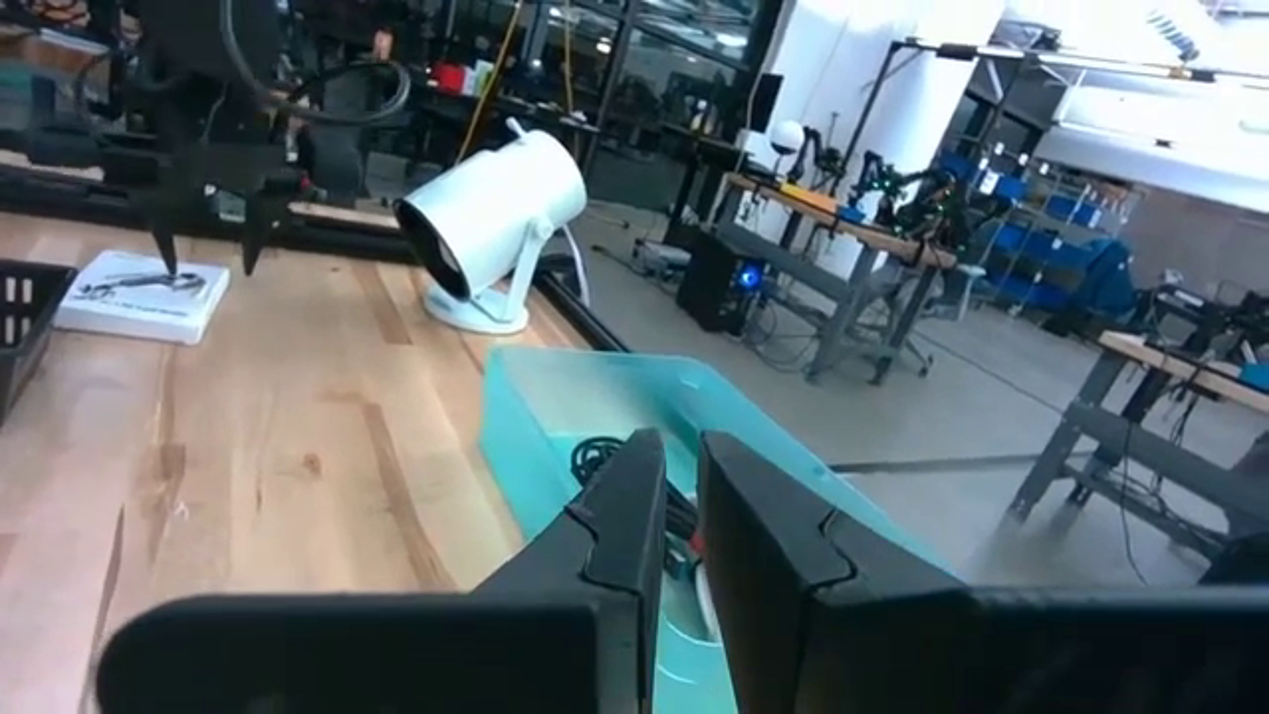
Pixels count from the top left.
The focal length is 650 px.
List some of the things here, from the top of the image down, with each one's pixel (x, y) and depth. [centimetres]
white desk lamp: [786, 137], 362.0 cm
blue storage bin: [1059, 207], 504.3 cm
white desk lamp: [480, 229], 55.6 cm
wooden workbench: [873, 237], 317.2 cm
blue storage bin: [1010, 237], 523.3 cm
black computer tower: [720, 284], 361.3 cm
white box: [117, 292], 43.7 cm
blue storage bin: [1039, 296], 515.8 cm
blue storage bin: [1256, 375], 227.4 cm
teal plastic bin: [538, 403], 47.3 cm
wooden workbench: [322, 433], 39.6 cm
wooden workbench: [1121, 435], 248.5 cm

